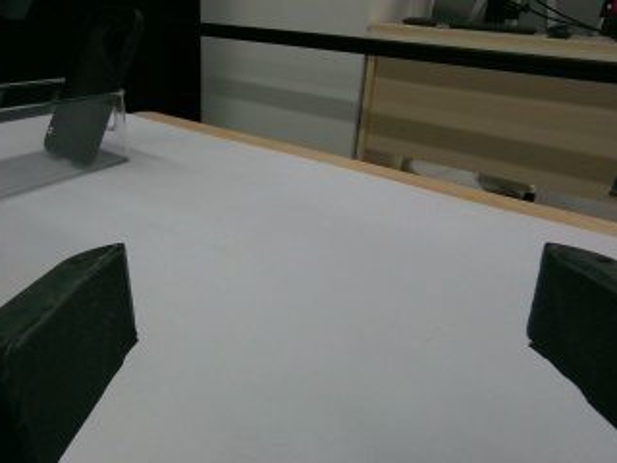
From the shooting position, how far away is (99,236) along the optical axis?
304 millimetres

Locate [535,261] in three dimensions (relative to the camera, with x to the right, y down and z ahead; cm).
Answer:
(16.7, 2.2, 31.5)

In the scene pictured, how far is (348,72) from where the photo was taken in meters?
1.466

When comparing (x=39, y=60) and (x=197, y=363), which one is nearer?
(x=197, y=363)

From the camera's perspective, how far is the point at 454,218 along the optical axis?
1.218 feet

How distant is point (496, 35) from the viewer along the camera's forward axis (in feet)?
4.060

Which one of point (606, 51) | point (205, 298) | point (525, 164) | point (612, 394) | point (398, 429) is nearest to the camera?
point (612, 394)

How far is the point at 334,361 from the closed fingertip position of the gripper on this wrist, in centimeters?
11.6

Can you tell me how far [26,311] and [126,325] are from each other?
0.087 feet

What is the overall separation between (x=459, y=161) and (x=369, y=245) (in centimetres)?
123.7

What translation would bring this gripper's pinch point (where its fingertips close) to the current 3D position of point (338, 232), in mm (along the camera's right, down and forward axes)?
(19, -6, 223)

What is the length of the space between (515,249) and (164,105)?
1.429m

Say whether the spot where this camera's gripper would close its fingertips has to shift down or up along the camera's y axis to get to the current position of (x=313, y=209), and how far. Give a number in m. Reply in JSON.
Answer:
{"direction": "up", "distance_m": 0.026}

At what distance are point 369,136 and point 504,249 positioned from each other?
129.2 cm

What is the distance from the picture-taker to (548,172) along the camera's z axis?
131.2cm

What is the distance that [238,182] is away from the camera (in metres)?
0.414

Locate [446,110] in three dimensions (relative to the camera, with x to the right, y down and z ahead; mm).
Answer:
(451, -395, 1389)

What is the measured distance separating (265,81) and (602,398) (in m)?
1.697

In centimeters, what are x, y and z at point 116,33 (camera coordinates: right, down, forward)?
(-19.6, -20.2, 41.8)

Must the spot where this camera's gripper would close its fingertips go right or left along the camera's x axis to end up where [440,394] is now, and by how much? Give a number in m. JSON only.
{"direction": "right", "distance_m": 0.057}

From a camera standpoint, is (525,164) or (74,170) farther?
(525,164)

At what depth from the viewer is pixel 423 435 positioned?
179 millimetres

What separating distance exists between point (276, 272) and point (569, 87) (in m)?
1.262

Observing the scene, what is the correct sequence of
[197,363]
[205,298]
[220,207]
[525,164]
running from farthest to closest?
1. [525,164]
2. [220,207]
3. [205,298]
4. [197,363]

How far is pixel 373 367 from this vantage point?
8.30 inches

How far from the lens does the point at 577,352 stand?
0.084 metres

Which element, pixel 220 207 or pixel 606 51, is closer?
pixel 220 207
